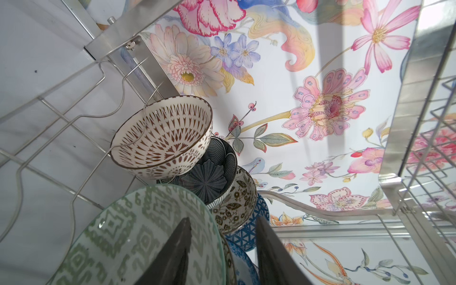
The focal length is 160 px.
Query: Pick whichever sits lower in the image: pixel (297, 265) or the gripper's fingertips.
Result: pixel (297, 265)
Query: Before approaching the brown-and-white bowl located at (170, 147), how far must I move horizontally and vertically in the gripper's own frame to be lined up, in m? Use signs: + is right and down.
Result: [-0.068, 0.025]
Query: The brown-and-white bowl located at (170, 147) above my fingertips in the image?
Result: yes
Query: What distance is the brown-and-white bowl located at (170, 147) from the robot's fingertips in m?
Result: 0.146
